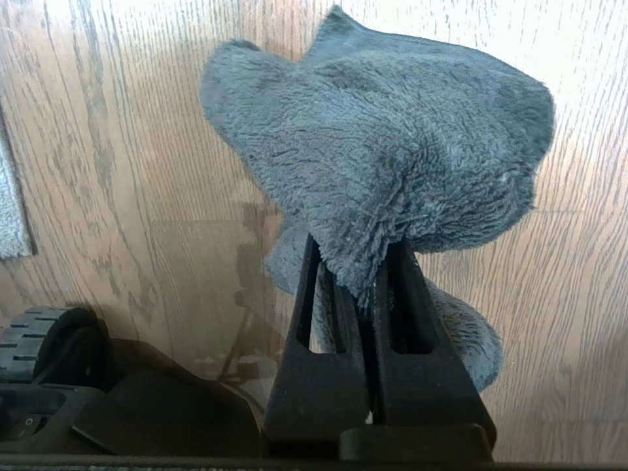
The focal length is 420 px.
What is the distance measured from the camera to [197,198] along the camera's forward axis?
0.488 meters

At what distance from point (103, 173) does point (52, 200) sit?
7.7 cm

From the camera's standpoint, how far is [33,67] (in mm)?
449

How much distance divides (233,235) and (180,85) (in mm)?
173

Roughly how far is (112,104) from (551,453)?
71.3 centimetres

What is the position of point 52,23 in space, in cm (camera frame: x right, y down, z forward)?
(-26.6, -21.6, 43.2)

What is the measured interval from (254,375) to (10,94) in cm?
43.5

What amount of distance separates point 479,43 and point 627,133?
17.5cm

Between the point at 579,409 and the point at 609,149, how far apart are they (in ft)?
1.128

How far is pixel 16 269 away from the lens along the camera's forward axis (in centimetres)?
54.0

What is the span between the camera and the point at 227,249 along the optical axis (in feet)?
1.666

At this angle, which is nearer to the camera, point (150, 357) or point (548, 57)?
point (548, 57)

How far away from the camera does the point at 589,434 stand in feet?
1.828

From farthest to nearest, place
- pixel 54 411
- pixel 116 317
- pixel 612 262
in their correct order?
pixel 116 317
pixel 612 262
pixel 54 411

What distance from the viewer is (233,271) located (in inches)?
20.36

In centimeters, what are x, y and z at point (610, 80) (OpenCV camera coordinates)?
(28.3, -14.8, 39.4)

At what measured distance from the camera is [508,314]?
496mm

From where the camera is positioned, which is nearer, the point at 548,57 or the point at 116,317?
the point at 548,57

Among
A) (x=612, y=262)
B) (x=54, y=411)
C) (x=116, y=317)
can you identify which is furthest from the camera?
(x=116, y=317)

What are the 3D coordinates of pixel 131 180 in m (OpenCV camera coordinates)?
(-0.208, -0.063, 0.487)

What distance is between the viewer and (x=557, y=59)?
39.3 centimetres

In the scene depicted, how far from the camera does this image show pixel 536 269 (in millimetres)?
472

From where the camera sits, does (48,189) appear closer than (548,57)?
No
